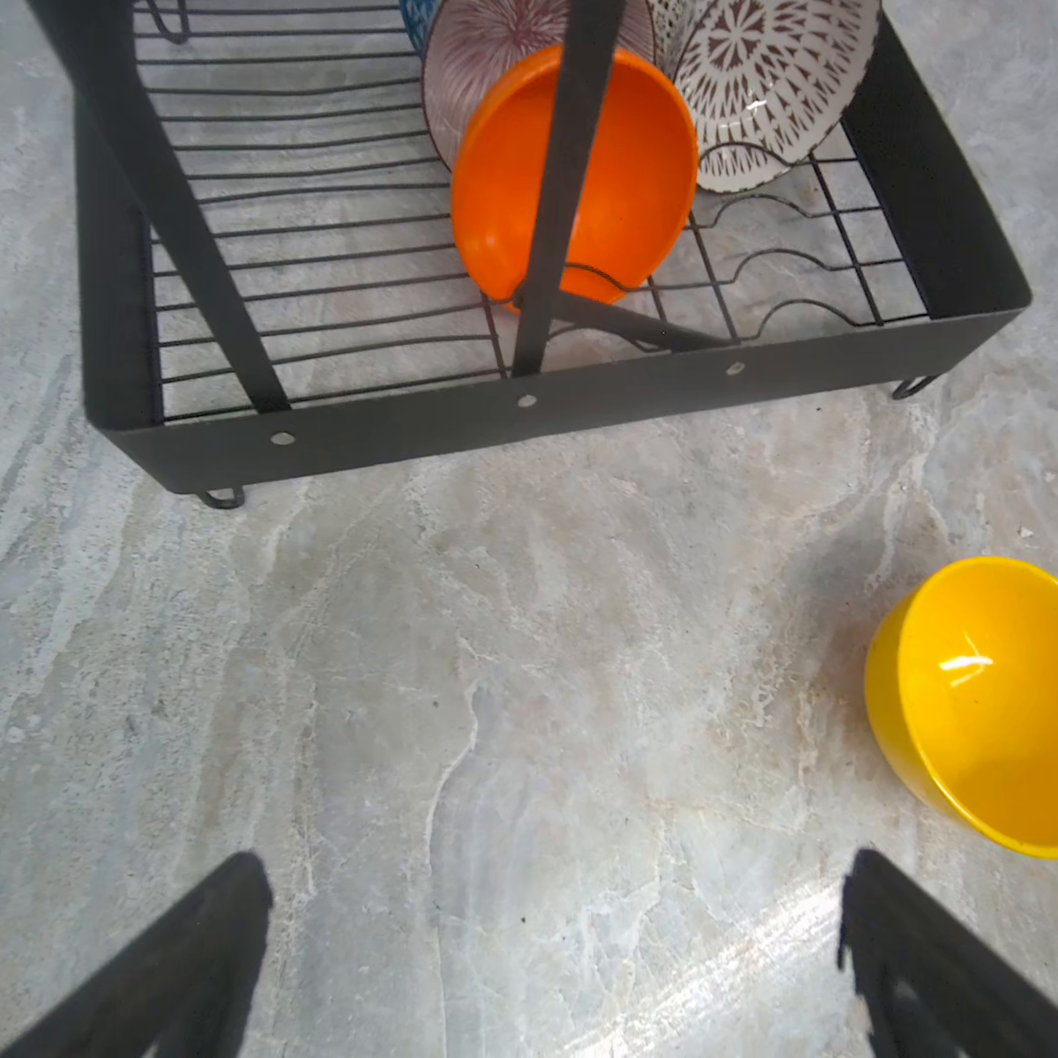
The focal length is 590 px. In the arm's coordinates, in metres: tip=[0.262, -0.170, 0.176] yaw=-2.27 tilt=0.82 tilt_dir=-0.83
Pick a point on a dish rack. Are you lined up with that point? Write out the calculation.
Dish rack: at (297, 343)
Spot straight below the gripper: (496, 813)
Gap right in the image ≈ -0.105 m
Gap up in the image ≈ 0.206 m
Image right, in the arm's axes = (cos(yaw), sin(yaw)) = (cos(-2.27), sin(-2.27)) = (-0.644, -0.765)
Image up, in the arm's axes = (-sin(yaw), cos(yaw)) = (0.765, -0.644)
Move = gap right · image right + gap up · image up = -0.105 · (-0.644, -0.765) + 0.206 · (0.765, -0.644) = (0.225, -0.052) m
Goal = tip + move = (0.262, -0.170) + (0.225, -0.052) = (0.487, -0.222) m
Length of the move = √(0.225² + (-0.052)²) = 0.231 m
Lined up (within 0.02 m)? 0.231 ≥ 0.02, so no
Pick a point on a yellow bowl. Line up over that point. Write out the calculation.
Yellow bowl: at (1002, 696)
Spot straight below the gripper: (496, 813)
Gap right in the image ≈ 0.237 m
Gap up in the image ≈ 0.045 m
Image right, in the arm's axes = (cos(yaw), sin(yaw)) = (cos(-2.27), sin(-2.27)) = (-0.644, -0.765)
Image up, in the arm's axes = (-sin(yaw), cos(yaw)) = (0.765, -0.644)
Move = gap right · image right + gap up · image up = 0.237 · (-0.644, -0.765) + 0.045 · (0.765, -0.644) = (-0.118, -0.210) m
Goal = tip + move = (0.262, -0.170) + (-0.118, -0.210) = (0.144, -0.380) m
Length of the move = √((-0.118)² + (-0.210)²) = 0.241 m
Lined up already (within 0.02 m)? 0.241 ≥ 0.02, so no
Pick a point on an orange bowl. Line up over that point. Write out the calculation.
Orange bowl: at (644, 163)
Spot straight below the gripper: (496, 813)
Gap right in the image ≈ 0.056 m
Gap up in the image ≈ 0.257 m
Image right, in the arm's axes = (cos(yaw), sin(yaw)) = (cos(-2.27), sin(-2.27)) = (-0.644, -0.765)
Image up, in the arm's axes = (-sin(yaw), cos(yaw)) = (0.765, -0.644)
Move = gap right · image right + gap up · image up = 0.056 · (-0.644, -0.765) + 0.257 · (0.765, -0.644) = (0.161, -0.208) m
Goal = tip + move = (0.262, -0.170) + (0.161, -0.208) = (0.423, -0.378) m
Length of the move = √(0.161² + (-0.208)²) = 0.263 m
Lined up already (within 0.02 m)? 0.263 ≥ 0.02, so no
